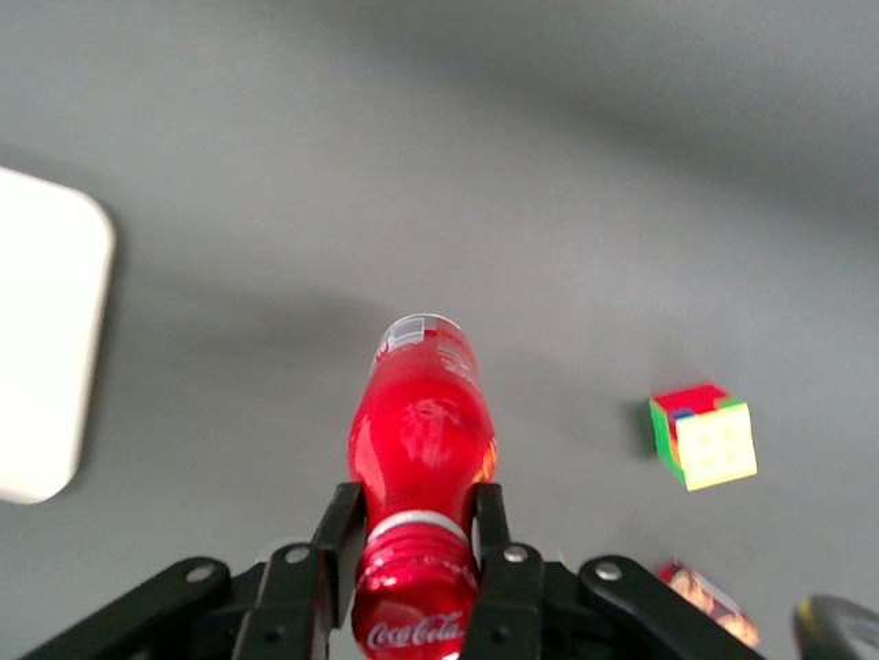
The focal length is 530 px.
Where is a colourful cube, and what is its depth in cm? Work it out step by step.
Location: (701, 425)
Opposite edges: (692, 388), (716, 482)
Apparent span = √((716 − 692)² + (482 − 388)²) = 97 px
Actual span ≈ 7.8 cm
Distance from the camera = focal length × actual span / apparent span = 530 × 7.8 / 97 = 42.6 cm
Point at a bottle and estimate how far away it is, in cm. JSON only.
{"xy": [422, 432], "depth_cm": 16.2}
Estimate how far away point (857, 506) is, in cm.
48.7
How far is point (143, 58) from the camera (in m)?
0.387
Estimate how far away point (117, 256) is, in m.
0.419
